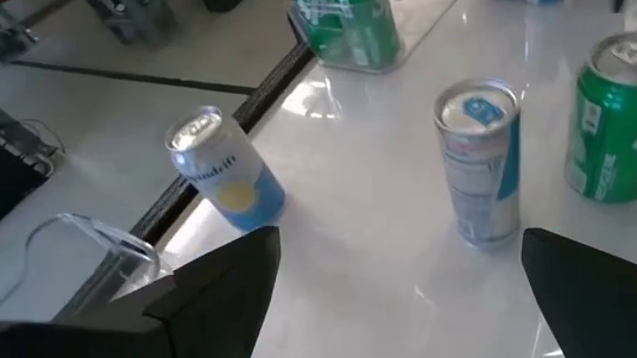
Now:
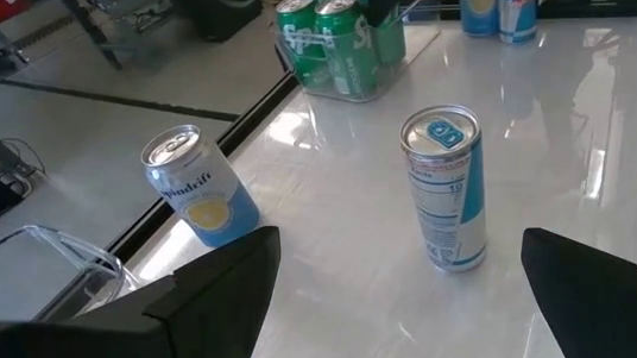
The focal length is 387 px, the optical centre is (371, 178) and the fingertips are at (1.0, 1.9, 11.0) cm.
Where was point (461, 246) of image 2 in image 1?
[495, 224]
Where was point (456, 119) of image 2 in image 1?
[494, 95]
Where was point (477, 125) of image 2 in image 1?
[515, 100]
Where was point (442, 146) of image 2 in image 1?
[479, 123]
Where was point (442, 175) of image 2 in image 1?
[479, 154]
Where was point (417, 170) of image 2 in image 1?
[452, 149]
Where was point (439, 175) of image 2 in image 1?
[475, 154]
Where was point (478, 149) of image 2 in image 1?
[516, 125]
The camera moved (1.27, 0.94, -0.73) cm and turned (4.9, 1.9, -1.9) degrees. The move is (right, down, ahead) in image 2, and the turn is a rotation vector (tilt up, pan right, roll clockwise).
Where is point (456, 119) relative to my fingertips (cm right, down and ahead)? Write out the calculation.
Match in image 1: (494, 95)
Lens distortion: small
Corrected for the turn = (494, 95) rotated by (-4.9, -1.9, 1.9) degrees = (480, 134)
Disparity in x = 480 - 456 = 24 px
Pixels from centre = 480 - 371 = 109 px
Depth = (focal length · move right - pixels from centre · move ahead) / disparity = (387 · 1.27 - 109 · (-0.73)) / 24 = (491.49 - (-79.57)) / 24 = 571.06 / 24 = 23.8 cm
Right of the camera = (x - centre x) · depth / focal length = (456 - 371) · 23.8 / 387 = 5.2 cm
Down from the camera = (y - centre y) · depth / focal length = (119 - 178) · 23.8 / 387 = -3.6 cm
From the fingertips = (right, down, depth) - fingertips = (5.2, -3.6, 23.8) - (1.0, 1.9, 11.0) = (4.2, -5.5, 12.8) cm
Would the fingertips close on that exact spot? no
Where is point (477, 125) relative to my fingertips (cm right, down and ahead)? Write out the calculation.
Match in image 1: (515, 100)
Lens distortion: small
Corrected for the turn = (515, 100) rotated by (-4.9, -1.9, 1.9) degrees = (501, 139)
Disparity in x = 501 - 477 = 24 px
Pixels from centre = 501 - 371 = 130 px
Depth = (focal length · move right - pixels from centre · move ahead) / disparity = (387 · 1.27 - 130 · (-0.73)) / 24 = (491.49 - (-94.9)) / 24 = 586.39 / 24 = 24.4 cm
Right of the camera = (x - centre x) · depth / focal length = (477 - 371) · 24.4 / 387 = 6.7 cm
Down from the camera = (y - centre y) · depth / focal length = (125 - 178) · 24.4 / 387 = -3.3 cm
From the fingertips = (right, down, depth) - fingertips = (6.7, -3.3, 24.4) - (1.0, 1.9, 11.0) = (5.7, -5.2, 13.4) cm
Would the fingertips close on that exact spot? no
